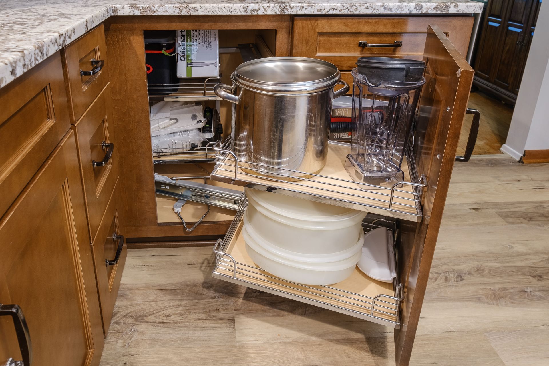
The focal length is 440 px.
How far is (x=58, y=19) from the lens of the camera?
98cm

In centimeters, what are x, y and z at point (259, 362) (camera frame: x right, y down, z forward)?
(-4, 50, 122)

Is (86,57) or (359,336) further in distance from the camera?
(359,336)

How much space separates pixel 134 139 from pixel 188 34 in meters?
0.42

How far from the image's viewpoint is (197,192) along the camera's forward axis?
165 cm

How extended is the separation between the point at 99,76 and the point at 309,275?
0.77 meters

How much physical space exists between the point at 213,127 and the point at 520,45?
8.18 feet

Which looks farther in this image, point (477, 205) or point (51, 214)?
point (477, 205)

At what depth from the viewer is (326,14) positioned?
1294 millimetres

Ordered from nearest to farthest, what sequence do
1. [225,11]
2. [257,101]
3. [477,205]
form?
[257,101] → [225,11] → [477,205]

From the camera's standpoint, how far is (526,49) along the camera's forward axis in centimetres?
307

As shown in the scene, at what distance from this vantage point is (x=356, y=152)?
1.14 metres

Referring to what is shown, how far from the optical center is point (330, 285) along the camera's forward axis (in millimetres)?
1195

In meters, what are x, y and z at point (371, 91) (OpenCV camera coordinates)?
(0.22, -0.21, 1.01)

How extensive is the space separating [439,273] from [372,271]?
1.80 feet

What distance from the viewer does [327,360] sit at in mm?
1238

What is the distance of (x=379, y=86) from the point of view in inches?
38.1

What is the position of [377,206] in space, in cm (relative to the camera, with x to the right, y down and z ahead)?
(23, 5, 98)

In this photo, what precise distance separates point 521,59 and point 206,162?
8.26 feet

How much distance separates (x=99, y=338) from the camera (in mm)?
1144

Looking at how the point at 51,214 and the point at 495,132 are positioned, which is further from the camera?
the point at 495,132

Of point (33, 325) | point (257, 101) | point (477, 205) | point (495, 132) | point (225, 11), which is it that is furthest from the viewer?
point (495, 132)

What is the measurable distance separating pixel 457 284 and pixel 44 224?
1334 millimetres
